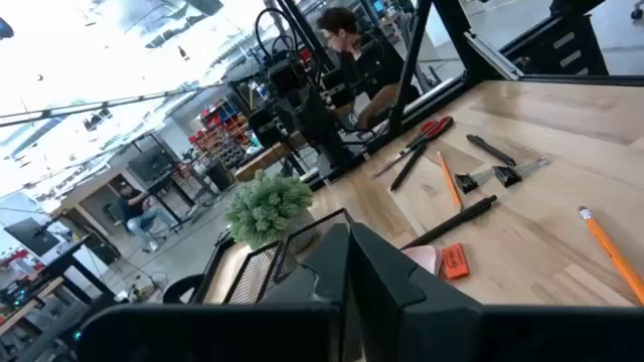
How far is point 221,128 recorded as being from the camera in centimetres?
509.2

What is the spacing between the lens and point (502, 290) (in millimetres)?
277

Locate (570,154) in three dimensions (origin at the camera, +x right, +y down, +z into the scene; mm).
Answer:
(277, -33, 364)

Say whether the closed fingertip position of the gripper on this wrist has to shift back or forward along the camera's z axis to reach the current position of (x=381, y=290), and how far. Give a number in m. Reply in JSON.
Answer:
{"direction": "back", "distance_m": 0.041}

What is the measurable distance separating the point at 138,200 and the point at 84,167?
81.7cm

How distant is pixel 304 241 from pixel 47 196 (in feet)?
16.939

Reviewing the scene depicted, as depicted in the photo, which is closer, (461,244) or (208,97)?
(461,244)

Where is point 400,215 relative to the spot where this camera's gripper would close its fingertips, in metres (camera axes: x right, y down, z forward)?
(0.100, 0.027, 0.359)

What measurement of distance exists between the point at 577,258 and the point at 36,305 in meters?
4.097

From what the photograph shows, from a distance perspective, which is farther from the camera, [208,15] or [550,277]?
[208,15]

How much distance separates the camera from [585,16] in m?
0.681

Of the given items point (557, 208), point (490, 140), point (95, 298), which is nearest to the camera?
point (557, 208)

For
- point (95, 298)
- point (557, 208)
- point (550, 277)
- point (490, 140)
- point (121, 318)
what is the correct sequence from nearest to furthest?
point (121, 318), point (550, 277), point (557, 208), point (490, 140), point (95, 298)

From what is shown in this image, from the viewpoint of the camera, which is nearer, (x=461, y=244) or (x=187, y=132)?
(x=461, y=244)

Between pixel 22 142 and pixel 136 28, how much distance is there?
6.693ft

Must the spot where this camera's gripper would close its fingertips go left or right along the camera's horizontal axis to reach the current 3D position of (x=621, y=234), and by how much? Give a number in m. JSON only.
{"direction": "right", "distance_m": 0.225}

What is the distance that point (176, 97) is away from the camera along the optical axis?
480.8 centimetres

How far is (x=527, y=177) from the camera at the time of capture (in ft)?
1.228

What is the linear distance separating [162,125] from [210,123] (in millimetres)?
690

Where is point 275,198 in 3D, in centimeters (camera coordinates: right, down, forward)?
(-7.8, 2.4, 52.1)

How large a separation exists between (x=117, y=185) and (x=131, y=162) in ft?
1.260

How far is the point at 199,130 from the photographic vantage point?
5.018m

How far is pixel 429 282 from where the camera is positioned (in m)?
0.066

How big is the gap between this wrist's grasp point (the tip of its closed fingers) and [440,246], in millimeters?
289

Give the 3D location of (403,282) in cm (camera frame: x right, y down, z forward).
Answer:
(1.6, 2.0, 6.6)

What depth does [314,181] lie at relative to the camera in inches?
30.84

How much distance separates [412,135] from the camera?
0.702m
